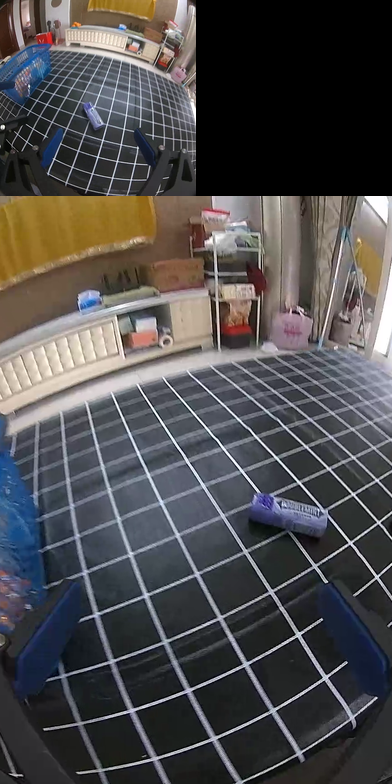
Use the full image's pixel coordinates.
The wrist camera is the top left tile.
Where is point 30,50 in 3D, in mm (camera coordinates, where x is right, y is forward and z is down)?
(-336, 328, -241)

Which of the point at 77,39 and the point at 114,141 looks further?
the point at 77,39

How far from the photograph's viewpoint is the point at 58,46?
161.5 cm

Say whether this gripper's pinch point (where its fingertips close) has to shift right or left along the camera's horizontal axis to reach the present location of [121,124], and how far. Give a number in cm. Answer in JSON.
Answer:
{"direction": "right", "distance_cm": 6.9}

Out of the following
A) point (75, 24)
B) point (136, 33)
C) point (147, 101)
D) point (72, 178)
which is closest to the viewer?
point (72, 178)

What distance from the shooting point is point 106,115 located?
278 millimetres

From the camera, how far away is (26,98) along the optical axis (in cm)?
27.5

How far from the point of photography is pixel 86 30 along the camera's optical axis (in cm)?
128.8

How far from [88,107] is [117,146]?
13.9 centimetres

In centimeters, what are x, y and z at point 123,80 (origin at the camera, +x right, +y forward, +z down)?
(11.1, 38.6, -7.7)

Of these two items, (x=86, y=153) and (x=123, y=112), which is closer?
(x=86, y=153)

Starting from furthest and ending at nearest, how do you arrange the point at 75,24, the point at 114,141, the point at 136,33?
the point at 75,24 → the point at 136,33 → the point at 114,141

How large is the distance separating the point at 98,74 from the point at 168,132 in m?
0.370

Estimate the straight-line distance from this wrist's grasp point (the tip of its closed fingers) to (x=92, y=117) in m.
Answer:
0.123

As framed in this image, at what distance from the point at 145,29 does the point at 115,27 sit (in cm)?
60.0

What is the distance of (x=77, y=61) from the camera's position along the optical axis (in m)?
0.452

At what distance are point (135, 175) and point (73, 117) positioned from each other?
0.817 feet

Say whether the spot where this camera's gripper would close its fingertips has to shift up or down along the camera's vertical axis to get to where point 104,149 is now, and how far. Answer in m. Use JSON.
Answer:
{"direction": "down", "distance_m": 0.091}

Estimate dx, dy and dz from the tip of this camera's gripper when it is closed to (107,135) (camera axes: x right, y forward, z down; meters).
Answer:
(0.023, 0.112, 0.060)

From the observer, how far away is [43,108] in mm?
271

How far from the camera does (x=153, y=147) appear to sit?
0.210 feet

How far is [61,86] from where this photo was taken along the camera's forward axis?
1.109 ft

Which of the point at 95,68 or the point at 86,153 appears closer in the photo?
the point at 86,153

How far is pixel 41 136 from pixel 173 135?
1.466 ft

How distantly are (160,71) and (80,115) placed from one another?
164.6 centimetres

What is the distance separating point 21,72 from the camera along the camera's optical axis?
0.208 metres

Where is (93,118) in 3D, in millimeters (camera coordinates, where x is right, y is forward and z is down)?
(-12, 246, 57)
